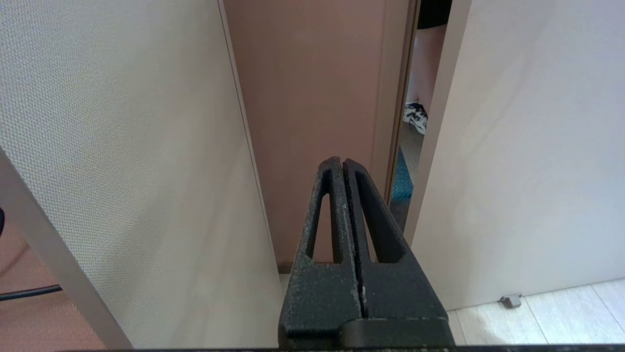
How much distance separates the camera from the brown panel at (313, 98) in inches?
Answer:
23.0
In this picture, how far from the camera is the pale door at (528, 146) in inches?
Answer:
21.8
Where along the depth axis is the surface at (494, 95), counting from the camera in inches?
Answer:
19.4
